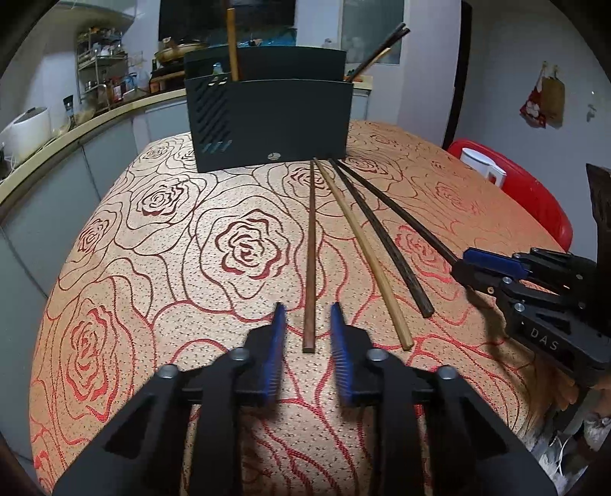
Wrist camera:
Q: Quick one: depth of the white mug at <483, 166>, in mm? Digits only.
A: 560
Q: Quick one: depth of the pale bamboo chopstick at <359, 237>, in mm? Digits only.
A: 186
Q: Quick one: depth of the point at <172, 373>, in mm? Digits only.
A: 65
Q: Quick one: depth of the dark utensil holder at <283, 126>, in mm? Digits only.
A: 263
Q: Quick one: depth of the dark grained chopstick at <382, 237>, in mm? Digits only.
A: 185
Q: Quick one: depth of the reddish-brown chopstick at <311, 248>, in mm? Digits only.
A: 175
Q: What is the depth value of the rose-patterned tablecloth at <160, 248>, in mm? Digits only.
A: 169
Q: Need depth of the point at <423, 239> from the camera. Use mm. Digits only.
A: 191
